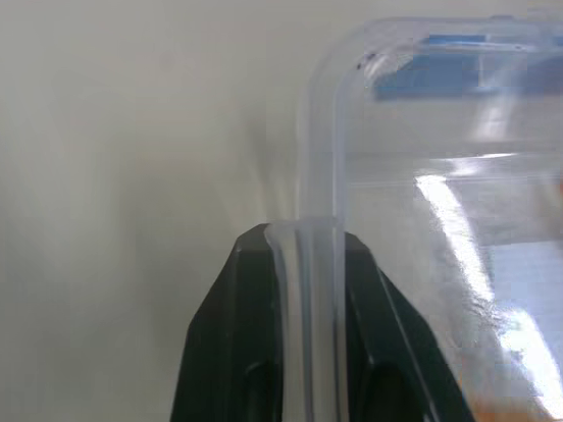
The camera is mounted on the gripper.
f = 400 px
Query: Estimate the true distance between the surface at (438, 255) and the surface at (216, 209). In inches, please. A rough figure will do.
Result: About 3 inches.
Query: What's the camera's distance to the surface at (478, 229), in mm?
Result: About 136 millimeters.
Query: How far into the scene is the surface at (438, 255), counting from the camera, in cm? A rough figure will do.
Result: About 13 centimeters.
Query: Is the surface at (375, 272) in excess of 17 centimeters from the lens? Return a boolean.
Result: False
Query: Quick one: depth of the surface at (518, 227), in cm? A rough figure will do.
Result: About 14 centimeters.
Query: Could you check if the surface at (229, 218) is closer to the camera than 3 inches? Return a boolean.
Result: False
